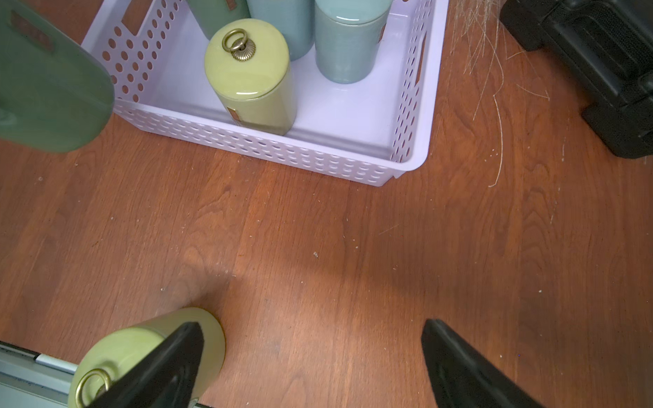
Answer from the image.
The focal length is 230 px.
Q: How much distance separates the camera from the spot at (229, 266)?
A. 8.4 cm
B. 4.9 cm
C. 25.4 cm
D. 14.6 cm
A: C. 25.4 cm
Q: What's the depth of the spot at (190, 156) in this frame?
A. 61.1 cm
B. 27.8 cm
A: B. 27.8 cm
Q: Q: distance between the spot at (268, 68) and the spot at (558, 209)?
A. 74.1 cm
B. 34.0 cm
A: B. 34.0 cm
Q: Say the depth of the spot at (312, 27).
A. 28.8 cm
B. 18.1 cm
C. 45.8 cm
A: A. 28.8 cm
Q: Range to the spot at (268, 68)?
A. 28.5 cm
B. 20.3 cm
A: B. 20.3 cm
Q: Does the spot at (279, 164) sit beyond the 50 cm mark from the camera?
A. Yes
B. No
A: B. No
